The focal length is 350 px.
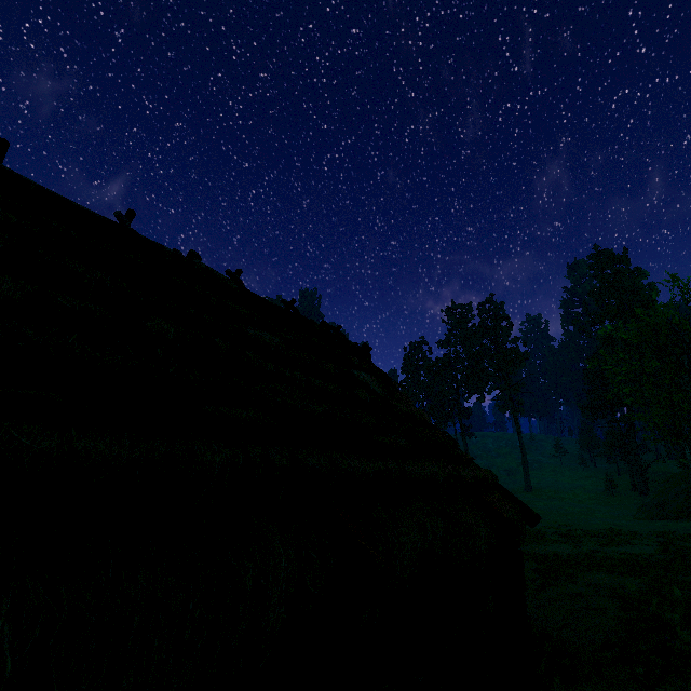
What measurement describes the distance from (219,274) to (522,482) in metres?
79.3

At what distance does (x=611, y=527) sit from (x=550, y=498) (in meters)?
25.4

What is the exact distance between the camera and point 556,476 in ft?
233

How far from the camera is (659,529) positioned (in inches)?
1117

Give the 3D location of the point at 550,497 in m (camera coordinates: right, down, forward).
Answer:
(31.96, 23.70, 53.97)

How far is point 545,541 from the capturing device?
21453mm

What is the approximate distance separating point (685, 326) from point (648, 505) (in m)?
18.6

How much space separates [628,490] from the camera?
5728 centimetres

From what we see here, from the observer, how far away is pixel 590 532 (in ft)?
85.1

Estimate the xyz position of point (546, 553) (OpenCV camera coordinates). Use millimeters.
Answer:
(10472, 10809, 17969)

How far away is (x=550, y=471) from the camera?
75.4 meters

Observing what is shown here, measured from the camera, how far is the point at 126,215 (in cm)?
609

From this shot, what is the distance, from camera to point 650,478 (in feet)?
205

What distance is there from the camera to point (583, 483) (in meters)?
63.2

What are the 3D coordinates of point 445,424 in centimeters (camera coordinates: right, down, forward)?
(1911, 1519, 6612)
